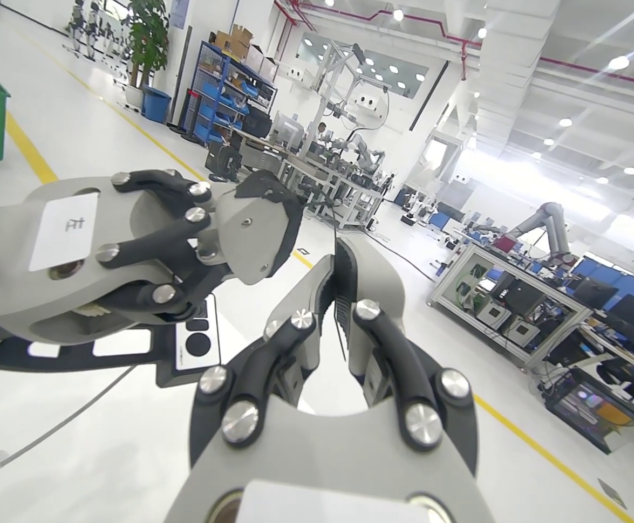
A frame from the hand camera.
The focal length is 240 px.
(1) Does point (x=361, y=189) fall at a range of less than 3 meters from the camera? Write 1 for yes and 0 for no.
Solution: 0
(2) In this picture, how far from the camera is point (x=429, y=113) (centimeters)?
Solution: 592.1 centimeters.
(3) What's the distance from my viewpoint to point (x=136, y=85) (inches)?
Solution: 194.2 inches.
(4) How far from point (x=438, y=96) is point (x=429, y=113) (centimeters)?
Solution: 42.0 centimeters.
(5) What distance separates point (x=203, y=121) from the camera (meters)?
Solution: 4.763 meters.
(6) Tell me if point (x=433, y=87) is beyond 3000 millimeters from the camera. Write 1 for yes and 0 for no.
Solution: 1
